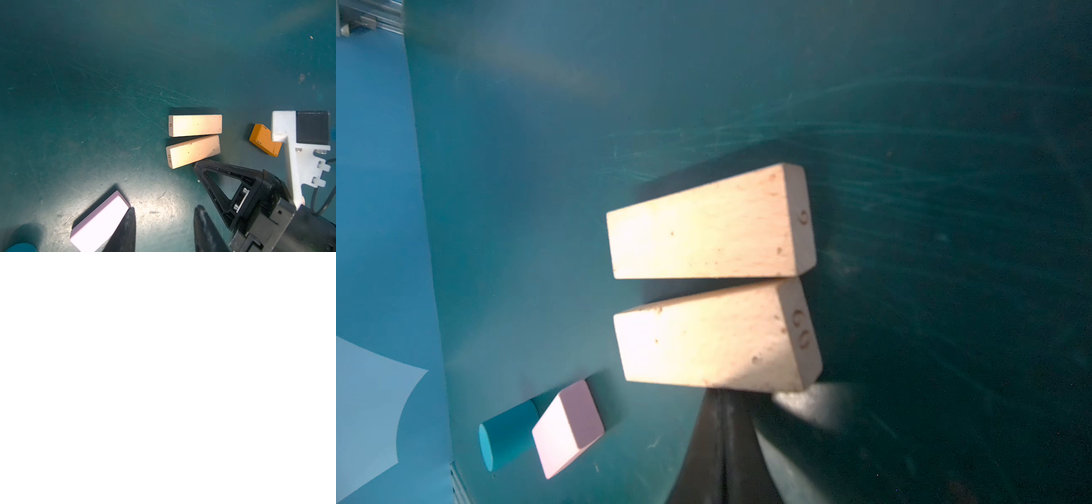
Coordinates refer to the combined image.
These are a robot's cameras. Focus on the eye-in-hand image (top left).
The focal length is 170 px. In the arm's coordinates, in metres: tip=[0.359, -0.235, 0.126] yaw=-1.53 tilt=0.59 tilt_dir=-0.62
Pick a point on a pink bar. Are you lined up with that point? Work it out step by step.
Pink bar: at (100, 222)
Going straight down, the gripper lands at: (127, 159)
Gap right in the image: about -0.031 m
Gap up in the image: about -0.057 m
Image right, in the arm's axes = (cos(yaw), sin(yaw)) = (cos(-1.53), sin(-1.53)) = (0.041, -0.999)
Image up, in the arm's axes = (-sin(yaw), cos(yaw)) = (0.999, 0.041)
Move = gap right * image right + gap up * image up = -0.031 * (0.041, -0.999) + (-0.057) * (0.999, 0.041) = (-0.058, 0.029) m
New position = tip + move = (0.359, -0.235) + (-0.058, 0.029) = (0.301, -0.206) m
Length of the move = sqrt((-0.058)^2 + 0.029^2) = 0.065 m
Lined up (within 0.02 m)? 0.065 >= 0.02, so no
